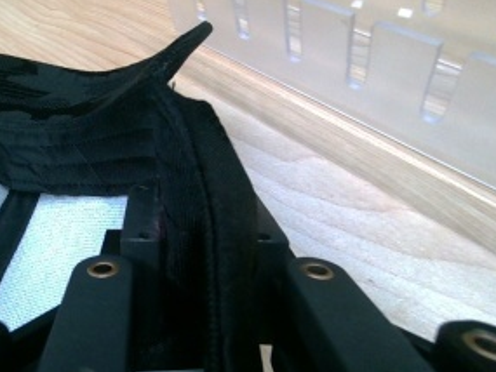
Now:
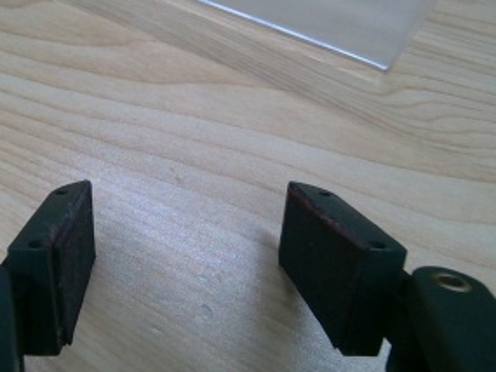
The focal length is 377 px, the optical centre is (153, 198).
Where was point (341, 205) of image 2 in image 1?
on the gripper
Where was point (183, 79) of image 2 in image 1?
[438, 254]
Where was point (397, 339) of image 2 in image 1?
on the gripper
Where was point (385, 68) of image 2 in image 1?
out of view
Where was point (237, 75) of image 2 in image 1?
[494, 258]
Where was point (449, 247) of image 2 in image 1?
out of view
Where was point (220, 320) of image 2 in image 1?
out of view
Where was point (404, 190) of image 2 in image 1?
out of view
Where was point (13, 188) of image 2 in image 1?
hidden
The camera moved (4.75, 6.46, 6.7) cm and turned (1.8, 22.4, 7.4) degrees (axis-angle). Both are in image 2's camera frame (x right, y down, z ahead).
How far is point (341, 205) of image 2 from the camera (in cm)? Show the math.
In image 1: it moves with the camera, so can't triangulate
Depth ≈ 7.8 cm
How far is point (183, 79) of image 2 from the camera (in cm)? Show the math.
In image 1: (438, 254)
Lens distortion: small
Without the rotation = (438, 254) rotated by (-1.8, -22.4, -7.4) degrees = (257, 233)
Disparity in y = 233 - 79 = 154 px
Pixels from centre = 233 - 198 = 35 px
Depth = (focal length × move down - pixels from centre × move ahead) / disparity = (377 × 6.46 - 35 × 6.7) / 154 = (2435.42 - 234.5) / 154 = 2200.92 / 154 = 14.3 cm
